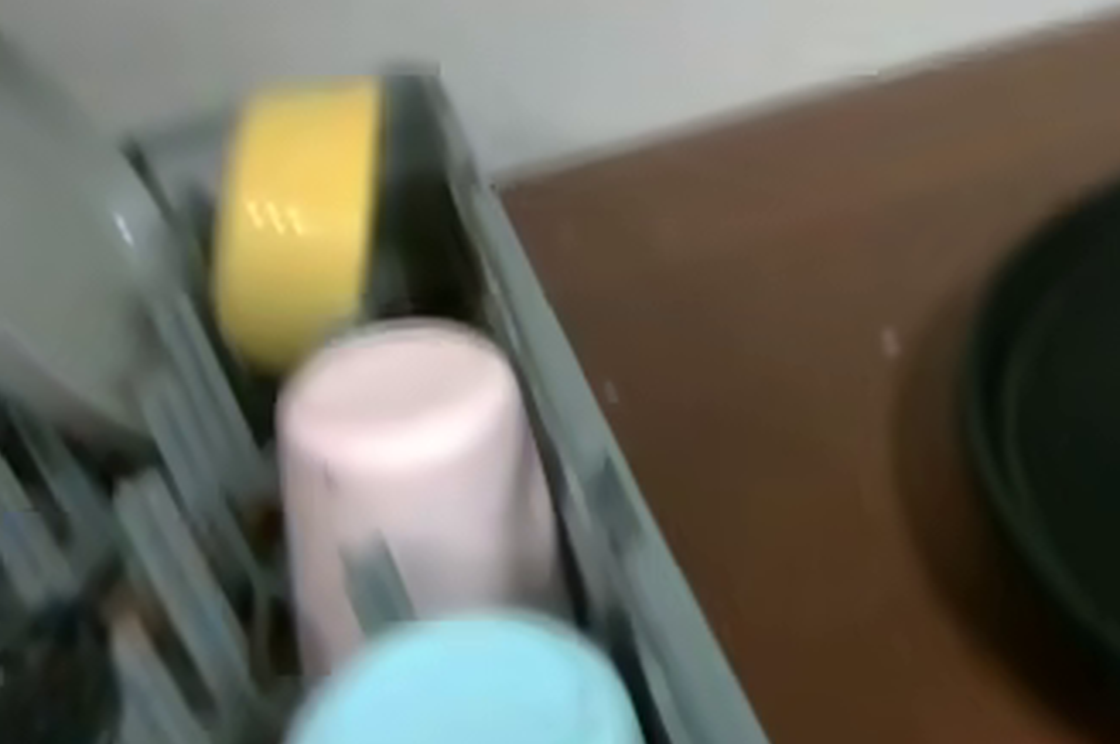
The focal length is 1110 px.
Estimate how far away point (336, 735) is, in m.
0.173
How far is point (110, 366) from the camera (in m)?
0.404
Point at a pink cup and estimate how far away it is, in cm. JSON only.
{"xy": [411, 479], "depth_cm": 24.7}
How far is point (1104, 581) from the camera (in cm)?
30.7
